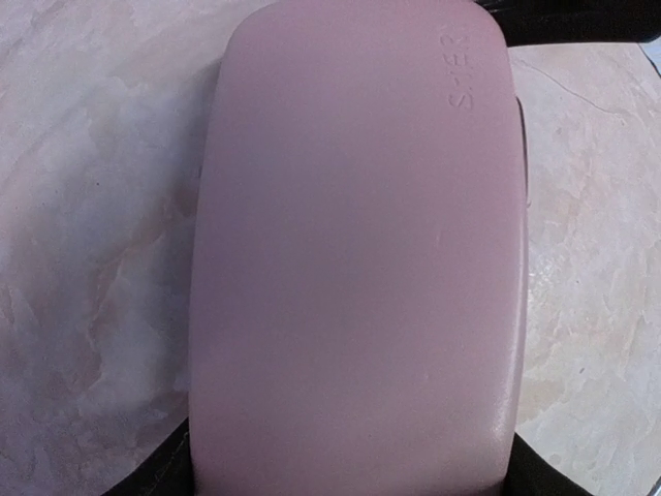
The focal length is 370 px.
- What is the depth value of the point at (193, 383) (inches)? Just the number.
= 2.7
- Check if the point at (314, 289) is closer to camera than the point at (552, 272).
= Yes.
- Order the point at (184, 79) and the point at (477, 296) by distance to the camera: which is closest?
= point at (477, 296)
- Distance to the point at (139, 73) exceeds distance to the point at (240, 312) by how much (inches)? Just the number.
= 1.7
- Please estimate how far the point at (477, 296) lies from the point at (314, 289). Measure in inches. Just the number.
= 1.2
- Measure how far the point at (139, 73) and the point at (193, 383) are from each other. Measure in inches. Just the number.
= 4.4
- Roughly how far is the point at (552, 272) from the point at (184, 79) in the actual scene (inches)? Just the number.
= 5.8
